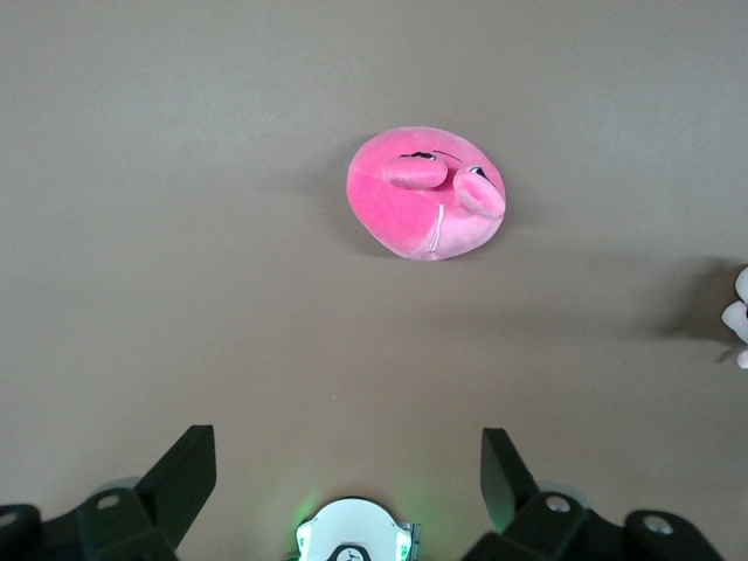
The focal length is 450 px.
How far is the pink toy at pixel (x=426, y=194) beyond where the jaws currently end, along the gripper axis? (Unit: mm) Roughly is fine. Number only.
310
From the wrist camera, does the pink toy at pixel (x=426, y=194) show up left or right of the gripper?
right
